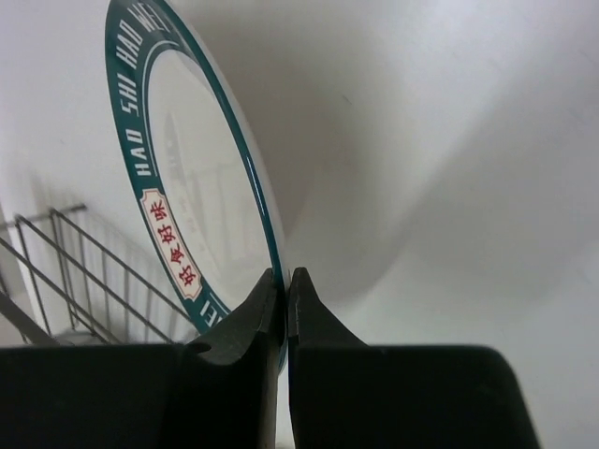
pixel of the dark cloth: not found
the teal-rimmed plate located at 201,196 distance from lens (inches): 9
